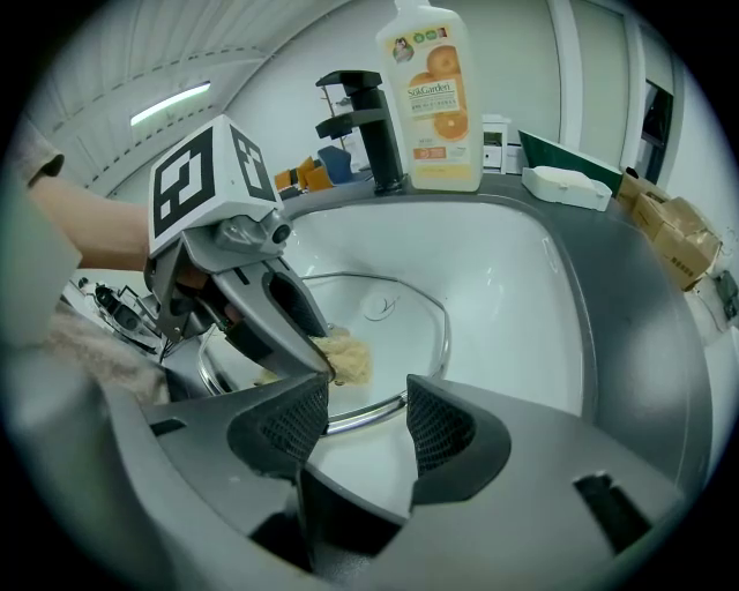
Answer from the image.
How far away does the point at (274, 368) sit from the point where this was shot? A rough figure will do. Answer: about 10 cm
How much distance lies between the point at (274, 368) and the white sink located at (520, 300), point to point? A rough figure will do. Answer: about 26 cm
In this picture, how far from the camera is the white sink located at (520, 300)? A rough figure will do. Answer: about 17 cm
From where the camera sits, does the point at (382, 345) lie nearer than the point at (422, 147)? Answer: no
